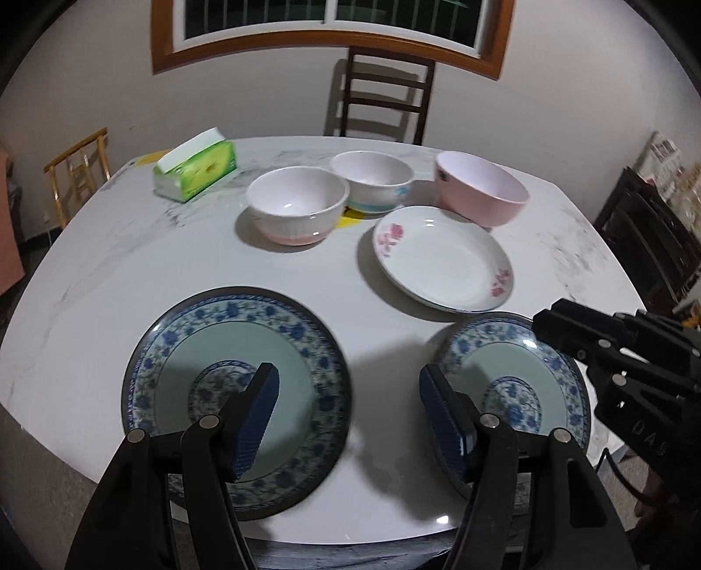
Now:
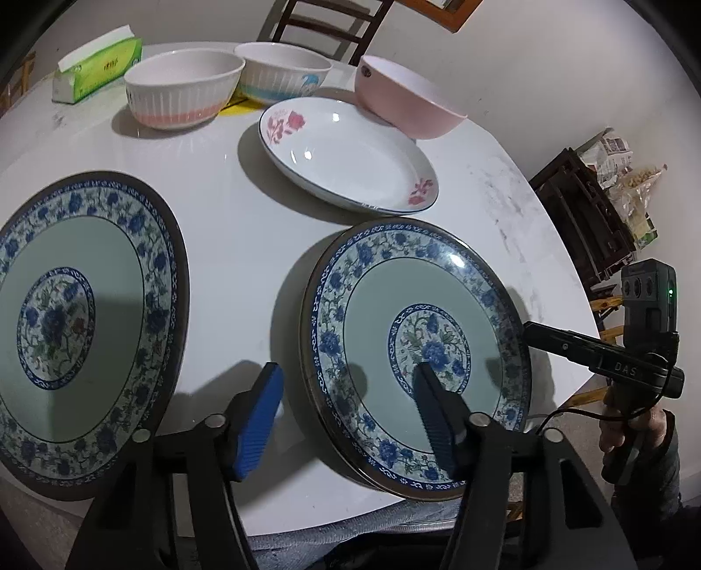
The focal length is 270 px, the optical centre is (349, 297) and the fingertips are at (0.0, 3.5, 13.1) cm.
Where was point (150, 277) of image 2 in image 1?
[316, 373]
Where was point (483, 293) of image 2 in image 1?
[552, 360]
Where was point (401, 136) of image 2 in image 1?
[479, 231]
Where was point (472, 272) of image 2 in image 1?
[543, 345]
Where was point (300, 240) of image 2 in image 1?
[414, 337]
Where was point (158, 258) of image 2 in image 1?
[322, 360]
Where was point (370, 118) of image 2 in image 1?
[453, 218]
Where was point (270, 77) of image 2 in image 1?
[369, 193]
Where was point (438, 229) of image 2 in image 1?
[515, 315]
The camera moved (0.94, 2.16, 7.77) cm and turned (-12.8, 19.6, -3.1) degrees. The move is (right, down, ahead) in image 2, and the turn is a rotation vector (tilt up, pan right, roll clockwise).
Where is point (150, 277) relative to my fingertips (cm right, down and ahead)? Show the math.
In image 1: (316, 373)
Lens distortion: too large to triangulate
Estimated depth ~ 11.5 cm
Right of the camera ~ -10.6 cm
Down from the camera ~ -1.1 cm
From the fingertips = (right, down, depth) - fingertips = (-10.6, -1.1, 11.5) - (0.0, 3.5, 13.1) = (-10.6, -4.6, -1.6) cm
Between the fingers? no
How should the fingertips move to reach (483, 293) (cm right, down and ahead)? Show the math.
In image 1: (552, 360)
Lens distortion: too large to triangulate
Estimated depth ~ 21.3 cm
Right of the camera ~ 11.6 cm
Down from the camera ~ -0.4 cm
From the fingertips = (right, down, depth) - fingertips = (11.6, -0.4, 21.3) - (0.0, 3.5, 13.1) = (11.6, -3.9, 8.2) cm
Between the fingers? no
